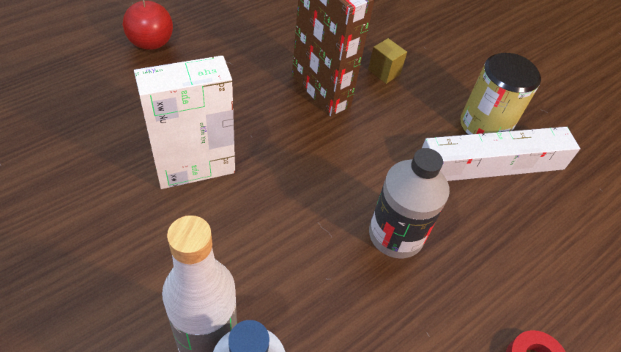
**Please compute the straight-line distance between the surface at (333,109) and the surface at (426,116).
A) 11.1 inches
B) 5.5 inches
C) 7.8 inches**
B) 5.5 inches

**The bottle @ (409,204): more than 50 inches from the lens or not?
A) No
B) Yes**
A) No

**Could you figure out which of the box @ (189,119) and the block @ (387,60) is farther away?
A) the block
B) the box**
A) the block

**How far are the surface at (501,171) and the box @ (189,119) from each other?
A) 8.3 inches
B) 63.5 inches
C) 32.3 inches
D) 16.4 inches**
D) 16.4 inches

**Tell me the distance between the surface at (490,262) and the surface at (149,199).
A) 2.5 inches
B) 4.7 inches
C) 16.6 inches
D) 8.8 inches**
C) 16.6 inches

**From where the camera sits, does the surface at (426,116) lie nearer than the surface at (149,199)?
A) No
B) Yes**
A) No

